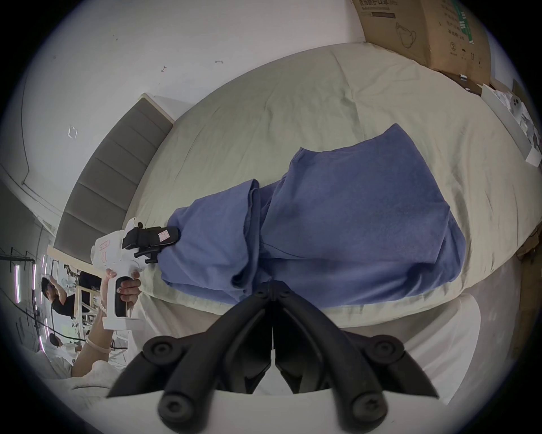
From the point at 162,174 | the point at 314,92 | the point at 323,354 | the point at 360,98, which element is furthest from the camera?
the point at 162,174

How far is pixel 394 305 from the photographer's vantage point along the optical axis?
0.116m

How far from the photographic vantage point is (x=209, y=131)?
1.491 ft

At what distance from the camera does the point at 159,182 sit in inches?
19.35

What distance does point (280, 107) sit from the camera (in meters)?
0.333

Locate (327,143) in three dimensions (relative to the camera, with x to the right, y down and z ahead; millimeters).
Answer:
(90, -118, 229)

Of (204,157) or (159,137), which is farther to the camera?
(159,137)

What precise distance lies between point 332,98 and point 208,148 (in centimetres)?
34.0

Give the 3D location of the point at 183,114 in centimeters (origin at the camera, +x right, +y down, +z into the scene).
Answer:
(-66.0, -77.6, 93.4)

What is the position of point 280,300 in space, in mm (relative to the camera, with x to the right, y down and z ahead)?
(5, 45, 80)

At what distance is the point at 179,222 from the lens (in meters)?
0.261

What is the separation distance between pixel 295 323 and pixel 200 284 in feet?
0.567

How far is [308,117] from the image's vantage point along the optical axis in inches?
10.79

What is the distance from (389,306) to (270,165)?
25.8cm

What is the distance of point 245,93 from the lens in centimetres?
49.1

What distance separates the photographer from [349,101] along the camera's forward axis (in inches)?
9.69

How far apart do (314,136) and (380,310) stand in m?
0.266

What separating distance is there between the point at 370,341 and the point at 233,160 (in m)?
0.340

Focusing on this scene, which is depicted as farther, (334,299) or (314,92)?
(314,92)

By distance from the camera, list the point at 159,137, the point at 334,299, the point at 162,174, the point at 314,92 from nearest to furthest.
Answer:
1. the point at 334,299
2. the point at 314,92
3. the point at 162,174
4. the point at 159,137

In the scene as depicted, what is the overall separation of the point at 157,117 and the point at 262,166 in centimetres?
117.7

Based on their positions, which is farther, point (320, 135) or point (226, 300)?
point (320, 135)

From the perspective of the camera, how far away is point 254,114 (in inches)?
14.50
